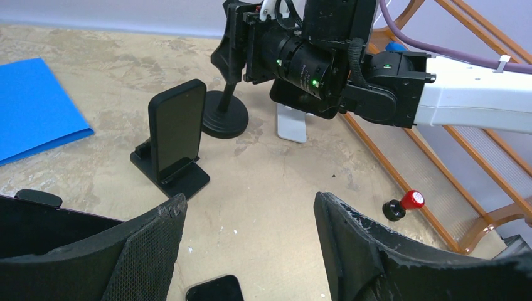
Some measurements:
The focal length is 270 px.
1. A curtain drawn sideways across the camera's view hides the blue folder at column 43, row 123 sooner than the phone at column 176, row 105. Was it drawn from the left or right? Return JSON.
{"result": "left"}
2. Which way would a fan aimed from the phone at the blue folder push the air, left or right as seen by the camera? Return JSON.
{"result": "left"}
